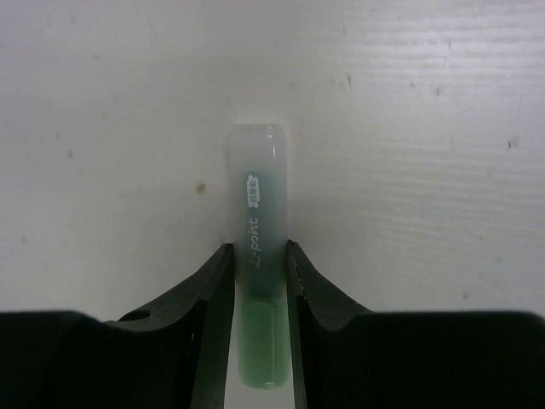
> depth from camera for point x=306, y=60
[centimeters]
13.7 centimeters
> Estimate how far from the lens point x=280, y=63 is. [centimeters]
13.9 centimeters
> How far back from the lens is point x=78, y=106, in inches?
6.3 inches
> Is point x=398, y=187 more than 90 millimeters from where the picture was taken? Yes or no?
yes
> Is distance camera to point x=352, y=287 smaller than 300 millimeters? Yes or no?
yes
